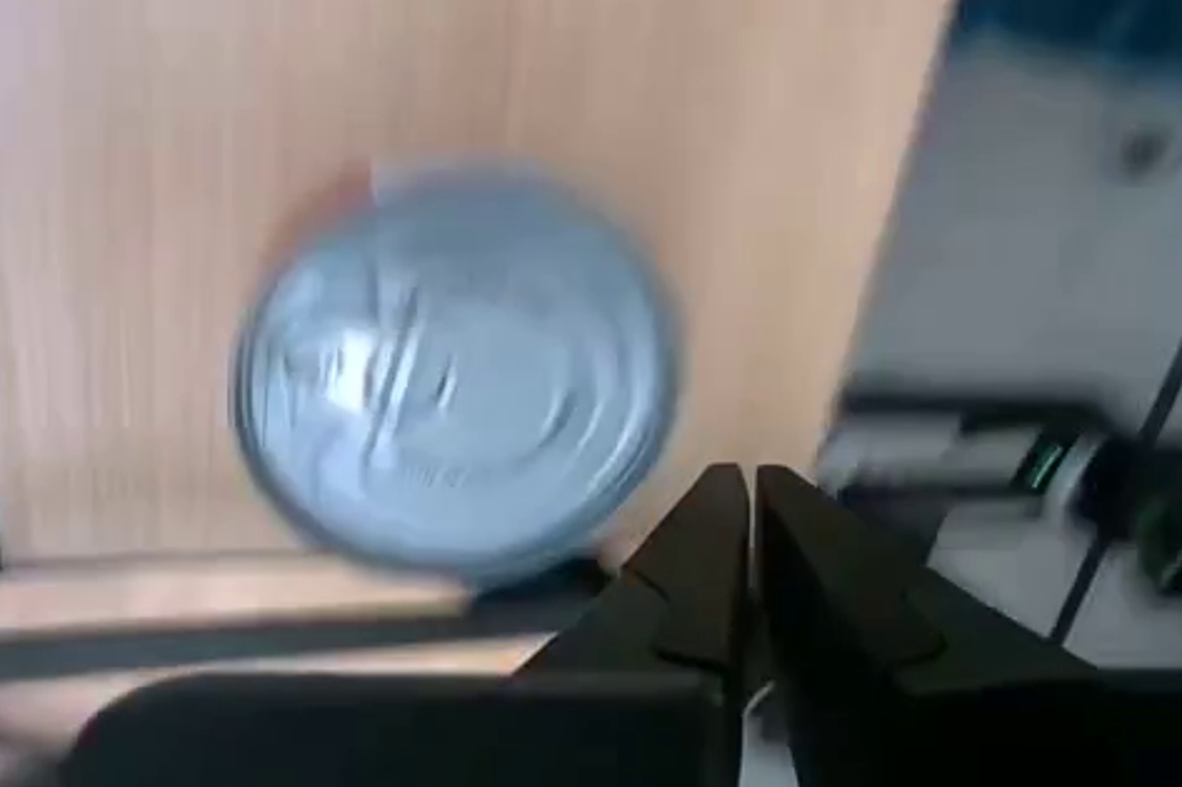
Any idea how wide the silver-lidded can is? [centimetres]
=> 8.1 cm
